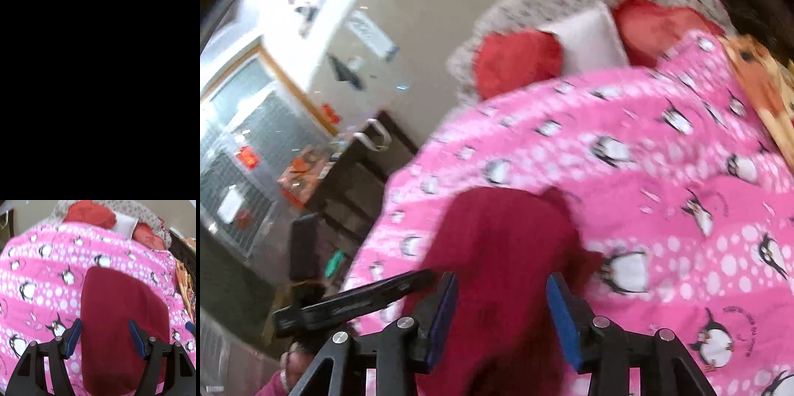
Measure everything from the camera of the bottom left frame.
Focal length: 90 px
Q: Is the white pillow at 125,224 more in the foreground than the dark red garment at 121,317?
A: no
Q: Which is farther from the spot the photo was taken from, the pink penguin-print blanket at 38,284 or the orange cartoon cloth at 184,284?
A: The orange cartoon cloth is further.
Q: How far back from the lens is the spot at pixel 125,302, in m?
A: Close to 0.154 m.
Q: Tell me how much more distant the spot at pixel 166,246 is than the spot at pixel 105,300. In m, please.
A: About 0.605 m.
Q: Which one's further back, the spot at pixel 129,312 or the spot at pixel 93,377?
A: The spot at pixel 129,312 is more distant.
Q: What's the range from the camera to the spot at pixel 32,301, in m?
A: Approximately 0.178 m.
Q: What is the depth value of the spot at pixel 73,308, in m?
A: It's 0.199 m away.
